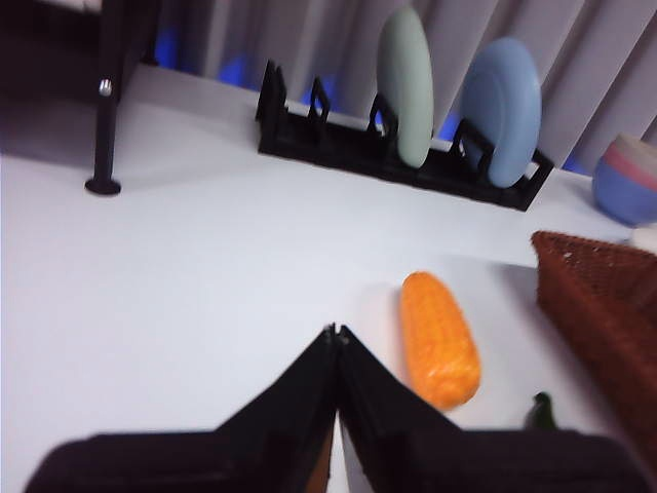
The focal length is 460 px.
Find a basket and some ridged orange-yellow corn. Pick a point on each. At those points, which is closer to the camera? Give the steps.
Basket: pixel (598, 329), depth: about 38.0 cm
Ridged orange-yellow corn: pixel (443, 364), depth: about 30.2 cm
Comparison: 30.2 < 38.0
Closer: ridged orange-yellow corn
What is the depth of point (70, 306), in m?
0.300
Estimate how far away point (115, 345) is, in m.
0.287
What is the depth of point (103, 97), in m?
0.346
